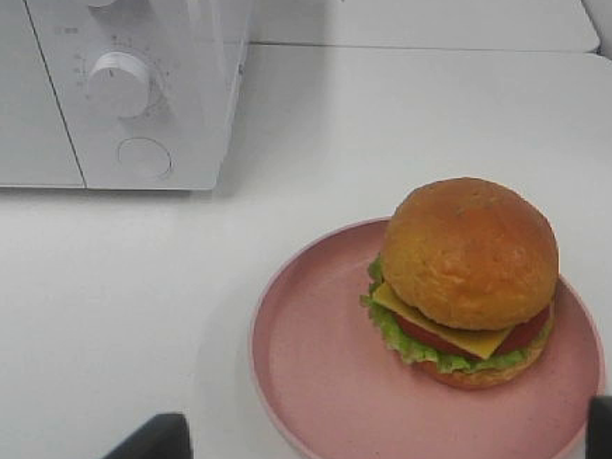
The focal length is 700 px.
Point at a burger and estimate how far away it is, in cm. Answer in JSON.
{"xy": [466, 274], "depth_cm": 35.0}
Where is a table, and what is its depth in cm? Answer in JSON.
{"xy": [72, 309], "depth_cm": 43.8}
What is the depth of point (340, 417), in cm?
38.5
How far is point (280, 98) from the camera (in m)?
0.607
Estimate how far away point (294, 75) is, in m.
0.632
